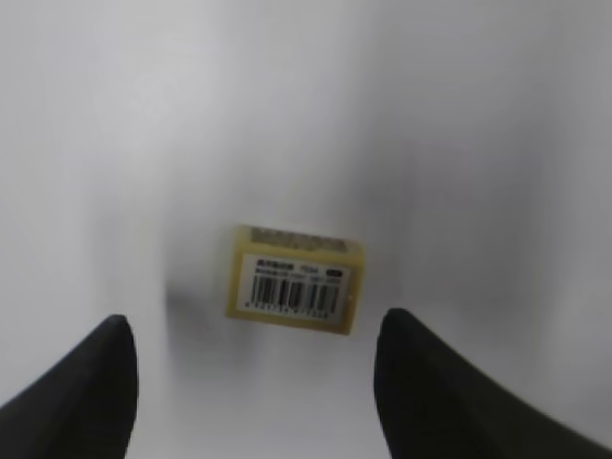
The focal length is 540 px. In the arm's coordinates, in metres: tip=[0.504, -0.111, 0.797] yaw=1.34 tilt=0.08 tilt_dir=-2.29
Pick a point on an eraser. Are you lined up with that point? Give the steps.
Eraser: pixel (292, 286)
Where the gripper would land: (261, 329)
Gap right in the picture ≈ 0.007 m
Gap up in the picture ≈ 0.012 m
Picture right, in the arm's axes = (cos(yaw), sin(yaw)) = (cos(1.34), sin(1.34)) = (0.229, 0.973)
Picture up, in the arm's axes = (-sin(yaw), cos(yaw)) = (-0.973, 0.229)
Move = gap right × picture right + gap up × picture up = 0.007 × (0.229, 0.973) + 0.012 × (-0.973, 0.229) = (-0.010, 0.010) m
Target = tip + move = (0.504, -0.111) + (-0.010, 0.010) = (0.494, -0.101) m
Distance to move = √((-0.010)² + 0.010²) = 0.014 m
Lined up (within 0.02 m)? 0.014 < 0.02, so yes
